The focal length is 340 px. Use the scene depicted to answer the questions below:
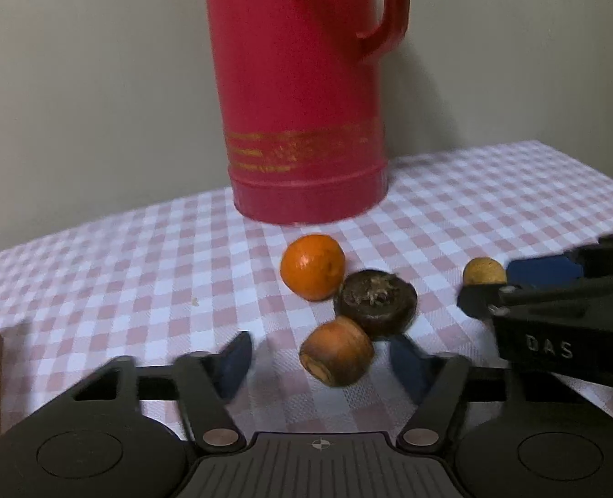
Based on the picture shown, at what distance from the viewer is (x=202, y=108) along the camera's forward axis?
1.153 ft

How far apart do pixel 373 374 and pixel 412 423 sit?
0.096m

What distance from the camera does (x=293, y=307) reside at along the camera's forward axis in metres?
0.203

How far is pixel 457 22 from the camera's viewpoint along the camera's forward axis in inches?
13.70

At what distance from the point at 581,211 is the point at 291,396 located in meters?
0.326

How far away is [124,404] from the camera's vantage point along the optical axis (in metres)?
0.067

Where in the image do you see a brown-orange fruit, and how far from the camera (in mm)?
[337, 351], 141 mm

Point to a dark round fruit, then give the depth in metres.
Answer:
[376,304], 0.163 metres

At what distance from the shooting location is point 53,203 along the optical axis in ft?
1.167

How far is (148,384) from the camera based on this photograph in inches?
3.37

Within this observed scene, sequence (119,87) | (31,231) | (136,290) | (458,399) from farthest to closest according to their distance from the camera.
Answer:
(31,231)
(119,87)
(136,290)
(458,399)

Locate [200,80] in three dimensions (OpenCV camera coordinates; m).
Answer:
(-0.119, -0.188, 0.334)

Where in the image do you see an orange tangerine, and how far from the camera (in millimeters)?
(313,266), 188 millimeters

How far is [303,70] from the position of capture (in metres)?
0.221

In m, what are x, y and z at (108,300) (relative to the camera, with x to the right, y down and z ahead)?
(-0.148, 0.038, 0.223)

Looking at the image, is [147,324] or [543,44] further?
[543,44]

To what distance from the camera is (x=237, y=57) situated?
227 millimetres

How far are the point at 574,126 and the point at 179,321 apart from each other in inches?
27.75

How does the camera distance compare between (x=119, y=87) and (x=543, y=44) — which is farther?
(x=543, y=44)

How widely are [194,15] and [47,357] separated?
352 millimetres
